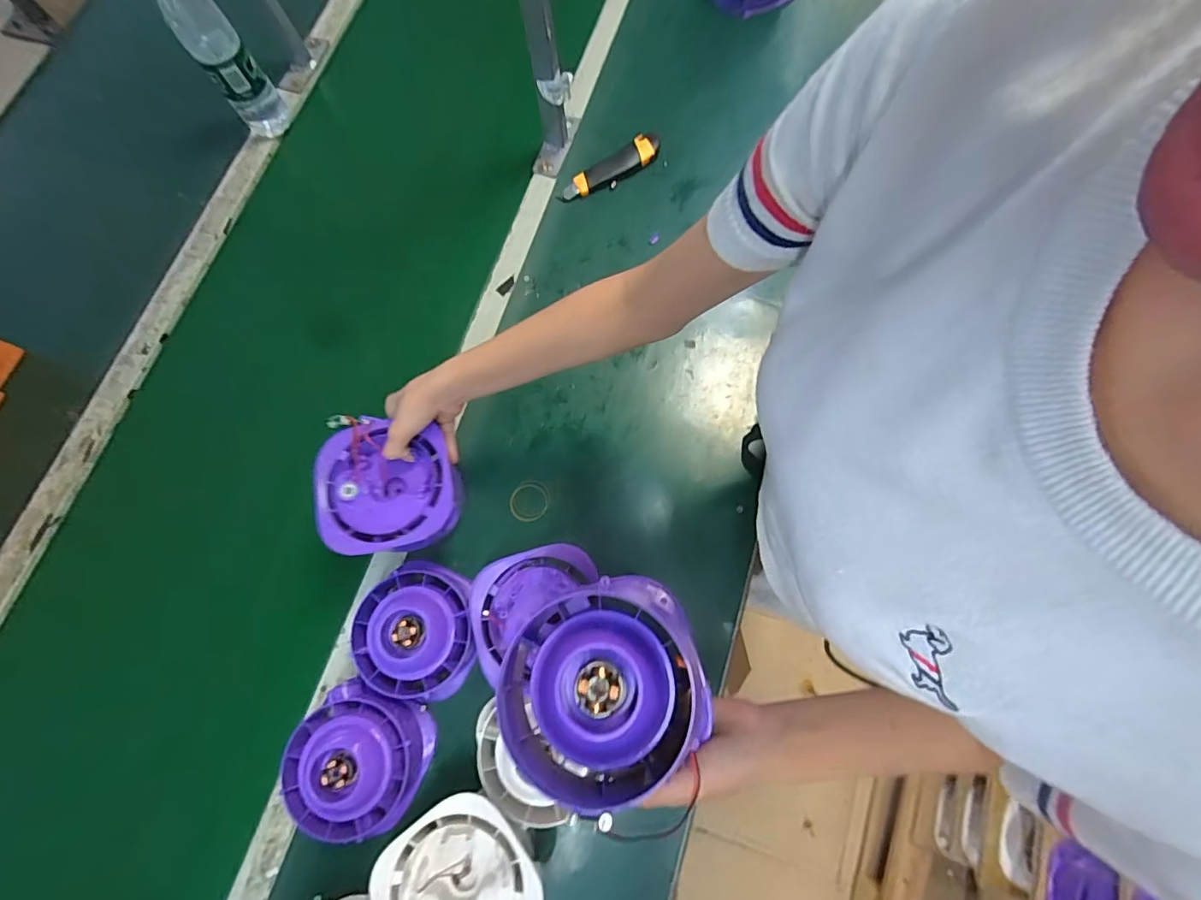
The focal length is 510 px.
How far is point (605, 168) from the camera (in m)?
0.734
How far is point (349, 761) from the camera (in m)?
0.504
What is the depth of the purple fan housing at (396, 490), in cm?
55.3
